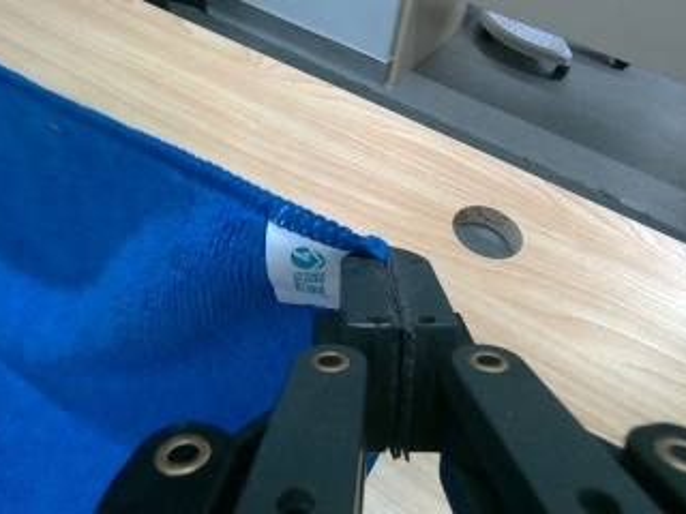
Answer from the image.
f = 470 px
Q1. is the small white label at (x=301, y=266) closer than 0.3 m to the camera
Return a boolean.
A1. True

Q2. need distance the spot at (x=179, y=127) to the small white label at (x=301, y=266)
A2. 0.277 m.

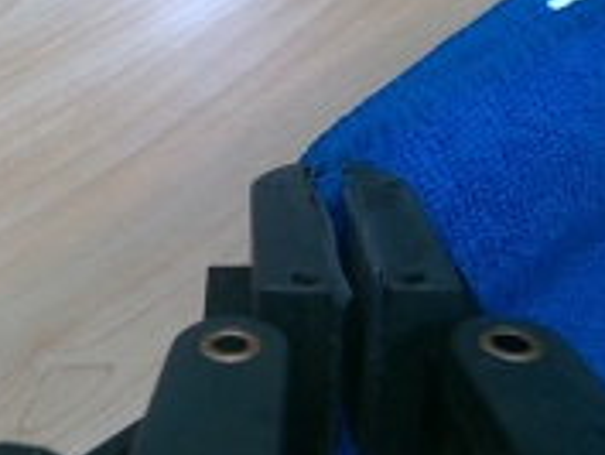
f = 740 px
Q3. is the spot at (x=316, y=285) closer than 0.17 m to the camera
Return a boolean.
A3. True

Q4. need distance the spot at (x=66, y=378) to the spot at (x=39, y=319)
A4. 0.022 m.

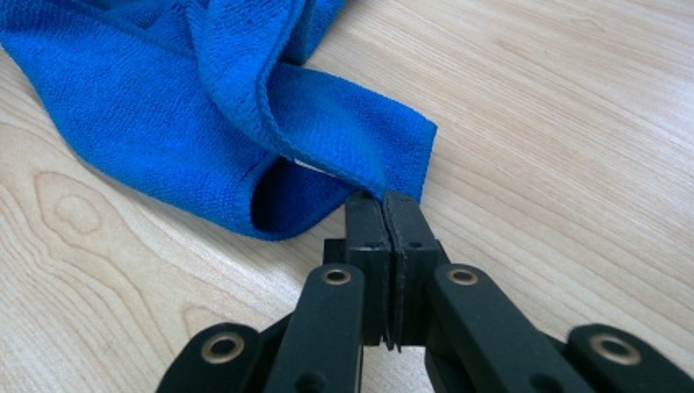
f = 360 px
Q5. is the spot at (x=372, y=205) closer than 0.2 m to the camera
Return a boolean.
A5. True

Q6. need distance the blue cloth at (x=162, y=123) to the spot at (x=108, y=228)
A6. 0.050 m.

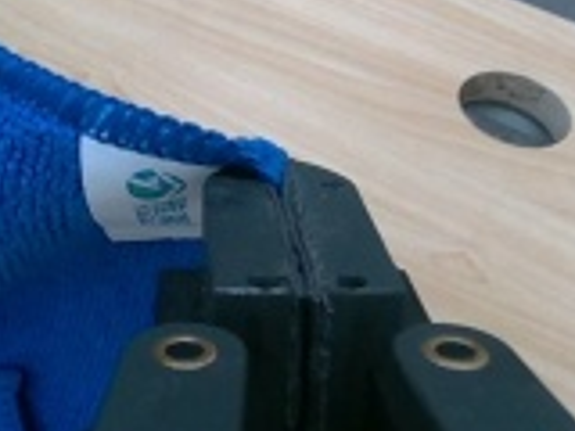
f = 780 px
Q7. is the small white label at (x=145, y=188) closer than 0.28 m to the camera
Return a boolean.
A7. True

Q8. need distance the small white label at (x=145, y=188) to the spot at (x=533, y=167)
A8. 0.253 m.

